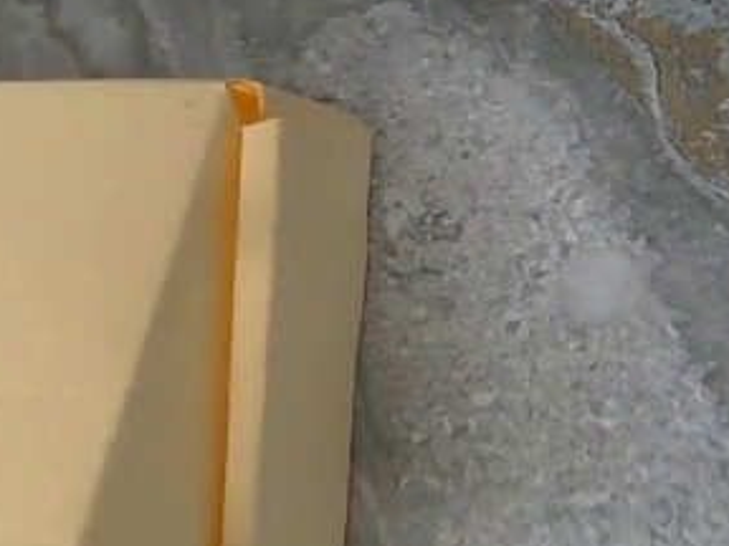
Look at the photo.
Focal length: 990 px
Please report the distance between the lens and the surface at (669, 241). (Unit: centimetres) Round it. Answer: 16
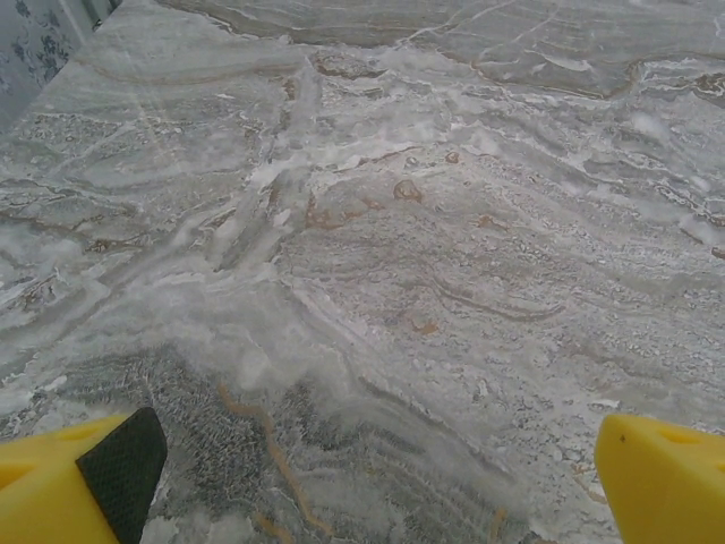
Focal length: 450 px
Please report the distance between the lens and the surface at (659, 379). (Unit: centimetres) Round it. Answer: 16
